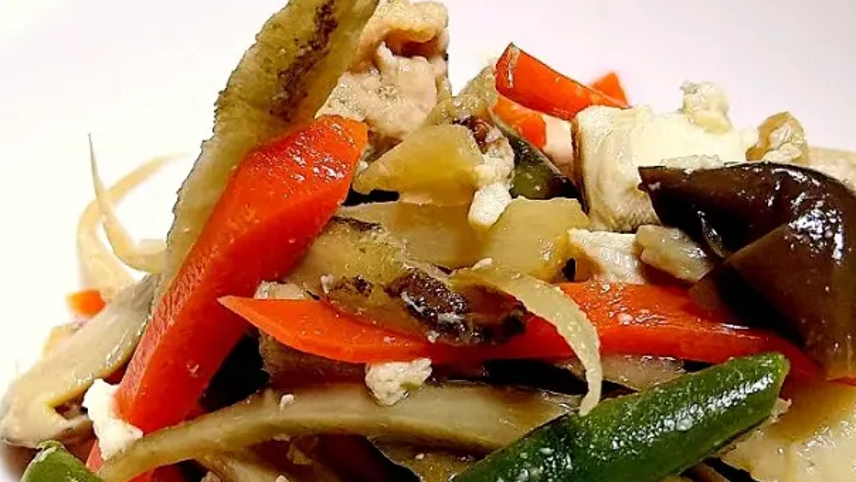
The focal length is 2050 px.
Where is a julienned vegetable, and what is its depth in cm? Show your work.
Location: (542, 340)
Edges: (223, 302), (818, 370)
Span in pixels = √((818 − 223)² + (370 − 302)²) = 599 px
True span ≈ 5.3 cm
Depth = focal length × true span / span in pixels = 2050 × 5.3 / 599 = 18.1 cm
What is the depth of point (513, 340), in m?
0.181
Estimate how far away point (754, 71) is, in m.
0.257
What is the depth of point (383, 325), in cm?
18.4
